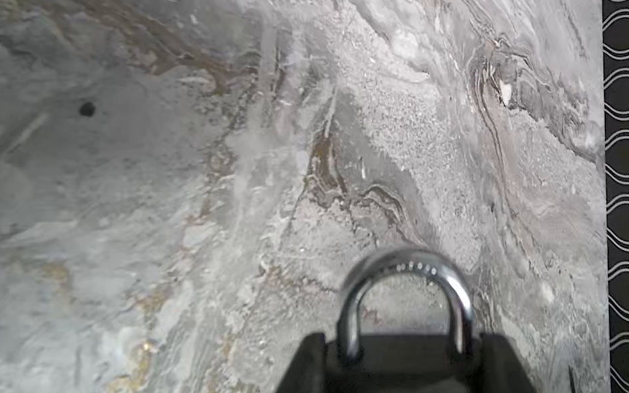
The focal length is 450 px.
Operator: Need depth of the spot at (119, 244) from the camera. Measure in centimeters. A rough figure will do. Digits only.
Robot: 16
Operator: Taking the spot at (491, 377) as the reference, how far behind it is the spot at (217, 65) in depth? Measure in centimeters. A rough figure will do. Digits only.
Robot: 9
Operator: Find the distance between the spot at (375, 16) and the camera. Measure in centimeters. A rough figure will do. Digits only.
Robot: 22
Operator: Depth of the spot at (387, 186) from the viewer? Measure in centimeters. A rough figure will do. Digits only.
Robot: 24
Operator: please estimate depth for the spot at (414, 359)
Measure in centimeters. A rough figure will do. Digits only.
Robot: 9
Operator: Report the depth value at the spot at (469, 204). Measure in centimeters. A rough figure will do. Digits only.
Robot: 29
